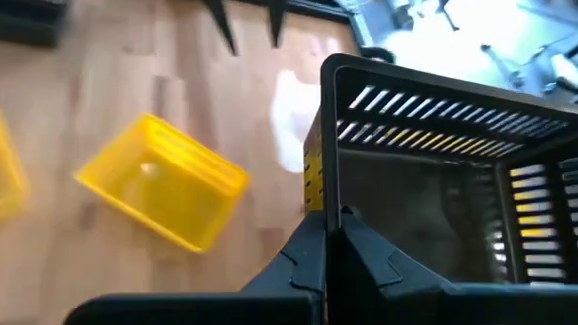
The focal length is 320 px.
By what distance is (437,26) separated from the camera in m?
2.744

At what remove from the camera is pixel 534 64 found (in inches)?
118.18

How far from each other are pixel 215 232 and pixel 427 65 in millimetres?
2436

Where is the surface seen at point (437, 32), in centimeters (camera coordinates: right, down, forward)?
(124.6, -109.0, 268.5)

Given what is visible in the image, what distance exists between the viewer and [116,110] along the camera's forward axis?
0.444m

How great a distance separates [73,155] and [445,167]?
410mm

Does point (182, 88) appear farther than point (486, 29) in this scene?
No

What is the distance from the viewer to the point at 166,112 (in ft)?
1.541

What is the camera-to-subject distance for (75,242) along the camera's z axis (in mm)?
352

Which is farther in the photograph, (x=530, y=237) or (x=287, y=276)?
(x=530, y=237)

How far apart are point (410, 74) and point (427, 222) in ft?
0.278

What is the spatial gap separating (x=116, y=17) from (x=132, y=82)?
0.441 feet

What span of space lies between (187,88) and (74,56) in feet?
0.512

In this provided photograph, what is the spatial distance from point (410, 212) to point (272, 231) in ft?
0.950

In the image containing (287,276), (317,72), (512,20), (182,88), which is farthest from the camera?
(512,20)

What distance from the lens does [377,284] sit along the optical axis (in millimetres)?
60

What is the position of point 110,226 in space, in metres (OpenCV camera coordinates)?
(-0.204, 0.074, 0.372)

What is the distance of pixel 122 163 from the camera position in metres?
0.395

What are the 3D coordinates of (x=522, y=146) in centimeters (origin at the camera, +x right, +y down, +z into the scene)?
(13.2, -0.9, 17.8)

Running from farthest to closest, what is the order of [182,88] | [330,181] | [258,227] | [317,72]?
[317,72] → [182,88] → [258,227] → [330,181]

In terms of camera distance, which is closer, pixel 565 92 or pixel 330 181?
pixel 330 181

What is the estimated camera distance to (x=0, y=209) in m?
0.331

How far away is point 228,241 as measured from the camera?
41.1cm
